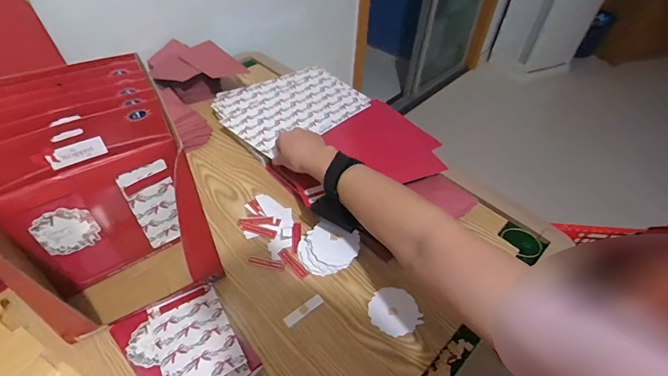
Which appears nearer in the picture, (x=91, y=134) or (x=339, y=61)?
(x=91, y=134)

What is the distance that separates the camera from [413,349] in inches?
18.02

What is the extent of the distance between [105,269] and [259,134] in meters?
0.325

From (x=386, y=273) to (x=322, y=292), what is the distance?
0.095m

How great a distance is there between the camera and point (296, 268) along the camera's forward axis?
1.754 feet

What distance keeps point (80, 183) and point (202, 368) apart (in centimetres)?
24.6

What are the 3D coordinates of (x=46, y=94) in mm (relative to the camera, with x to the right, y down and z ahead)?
(-342, -111, 434)

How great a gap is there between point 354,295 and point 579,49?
2306 mm

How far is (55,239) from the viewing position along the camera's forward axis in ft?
1.367

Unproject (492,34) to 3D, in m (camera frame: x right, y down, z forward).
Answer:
(1.011, -0.978, 2.317)

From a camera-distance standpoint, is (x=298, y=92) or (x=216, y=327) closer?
(x=216, y=327)

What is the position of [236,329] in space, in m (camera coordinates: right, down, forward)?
(-0.125, 0.180, 0.466)

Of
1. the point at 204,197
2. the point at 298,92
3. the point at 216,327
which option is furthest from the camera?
the point at 298,92

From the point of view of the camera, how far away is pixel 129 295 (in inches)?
19.09

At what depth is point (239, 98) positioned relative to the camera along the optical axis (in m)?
0.748

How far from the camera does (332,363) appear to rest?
44.6cm

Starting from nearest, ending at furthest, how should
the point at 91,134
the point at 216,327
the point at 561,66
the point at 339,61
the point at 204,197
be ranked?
the point at 91,134 < the point at 216,327 < the point at 204,197 < the point at 339,61 < the point at 561,66

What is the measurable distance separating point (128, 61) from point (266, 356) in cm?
42.0

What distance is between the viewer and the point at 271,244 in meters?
0.562

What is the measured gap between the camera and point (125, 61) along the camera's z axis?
0.481m

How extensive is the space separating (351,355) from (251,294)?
0.520 ft

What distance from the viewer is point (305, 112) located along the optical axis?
0.721 meters
